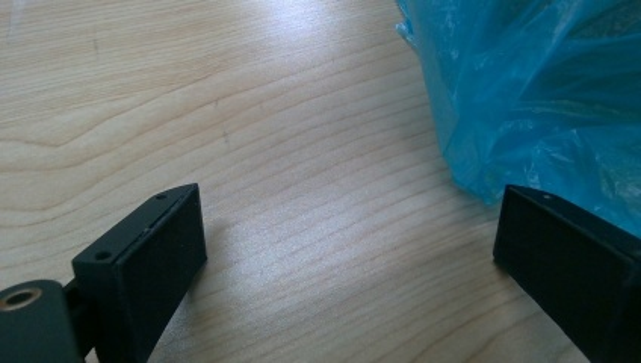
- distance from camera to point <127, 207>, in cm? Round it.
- 11 centimeters
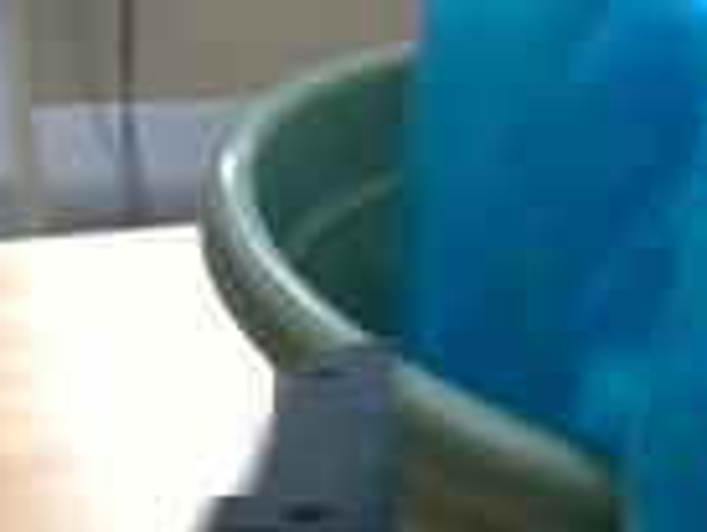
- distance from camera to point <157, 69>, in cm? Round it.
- 178 centimeters
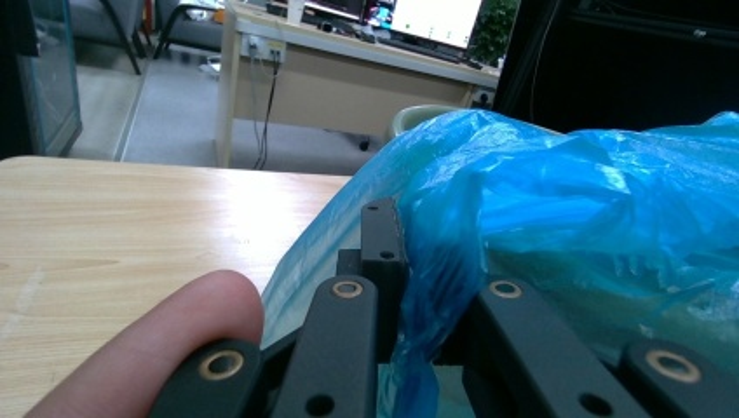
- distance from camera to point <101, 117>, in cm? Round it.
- 199 centimeters
